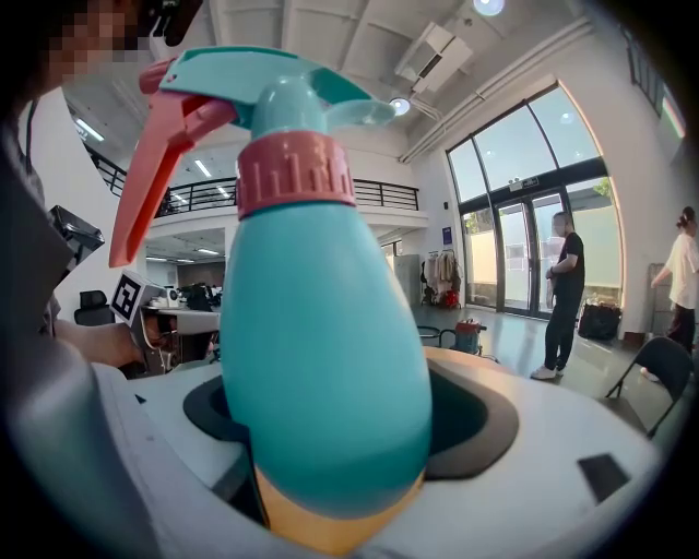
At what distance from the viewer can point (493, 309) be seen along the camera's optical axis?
296.4cm

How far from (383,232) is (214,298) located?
833.4 centimetres

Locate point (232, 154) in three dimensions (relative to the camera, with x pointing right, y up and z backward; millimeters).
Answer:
(-3955, 4316, -4271)

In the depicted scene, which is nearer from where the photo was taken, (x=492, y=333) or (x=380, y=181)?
(x=492, y=333)

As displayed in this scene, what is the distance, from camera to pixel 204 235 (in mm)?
3681

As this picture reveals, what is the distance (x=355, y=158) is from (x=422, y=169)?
2035 millimetres

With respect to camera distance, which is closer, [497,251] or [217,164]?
[497,251]

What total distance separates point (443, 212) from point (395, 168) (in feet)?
6.66

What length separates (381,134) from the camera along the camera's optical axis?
4031 mm

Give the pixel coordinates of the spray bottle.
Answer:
(322,318)

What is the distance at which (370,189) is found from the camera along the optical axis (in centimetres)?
413.1

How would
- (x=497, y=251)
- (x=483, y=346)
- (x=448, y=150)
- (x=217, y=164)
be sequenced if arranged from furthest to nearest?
1. (x=217, y=164)
2. (x=448, y=150)
3. (x=497, y=251)
4. (x=483, y=346)

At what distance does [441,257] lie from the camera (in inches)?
144.76

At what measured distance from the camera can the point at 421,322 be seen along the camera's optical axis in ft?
10.28

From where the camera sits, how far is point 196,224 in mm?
2798

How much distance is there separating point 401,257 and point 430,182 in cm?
239.2

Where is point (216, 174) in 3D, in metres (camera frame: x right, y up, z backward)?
(-5.235, 4.235, -5.035)

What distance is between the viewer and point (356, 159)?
409.2 cm
